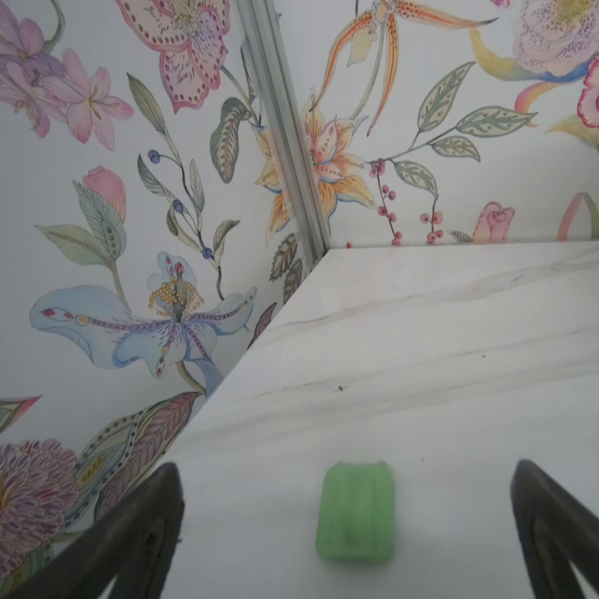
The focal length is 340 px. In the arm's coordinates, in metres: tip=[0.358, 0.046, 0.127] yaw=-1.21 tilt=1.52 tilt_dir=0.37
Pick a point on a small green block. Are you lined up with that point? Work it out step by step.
Small green block: at (355, 514)
Where the gripper would land, going straight down: below the picture
Gap right in the picture ≈ -0.016 m
Gap up in the picture ≈ 0.054 m
Picture right, in the arm's axes = (cos(yaw), sin(yaw)) = (cos(-1.21), sin(-1.21)) = (0.353, -0.936)
Picture up, in the arm's axes = (-sin(yaw), cos(yaw)) = (0.936, 0.353)
Move = gap right × picture right + gap up × picture up = -0.016 × (0.353, -0.936) + 0.054 × (0.936, 0.353) = (0.045, 0.034) m
Goal = tip + move = (0.358, 0.046) + (0.045, 0.034) = (0.403, 0.080) m
Distance to move = √(0.045² + 0.034²) = 0.056 m
Lined up (within 0.02 m)? 0.056 ≥ 0.02, so no
